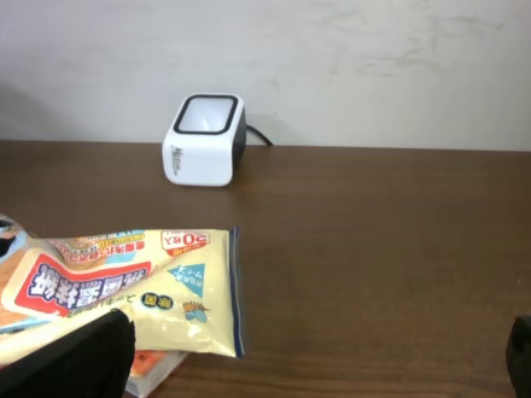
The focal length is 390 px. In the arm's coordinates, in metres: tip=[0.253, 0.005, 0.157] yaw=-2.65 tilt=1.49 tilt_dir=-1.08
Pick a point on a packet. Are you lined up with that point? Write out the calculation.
Packet: pixel (25, 287)
Going straight down, the gripper lands: below the picture
Gap right in the picture ~ -0.189 m
Gap up in the picture ~ 0.122 m
Picture right, in the arm's axes = (cos(yaw), sin(yaw)) = (cos(-2.65), sin(-2.65)) = (-0.882, -0.472)
Picture up, in the arm's axes = (-sin(yaw), cos(yaw)) = (0.472, -0.882)
Move = gap right * picture right + gap up * picture up = -0.189 * (-0.882, -0.472) + 0.122 * (0.472, -0.882) = (0.224, -0.018) m
Goal = tip + move = (0.253, 0.005) + (0.224, -0.018) = (0.477, -0.013) m
Length of the move = sqrt(0.224**2 + (-0.018)**2) = 0.225 m
Lined up (within 0.02 m)? 0.225 >= 0.02, so no
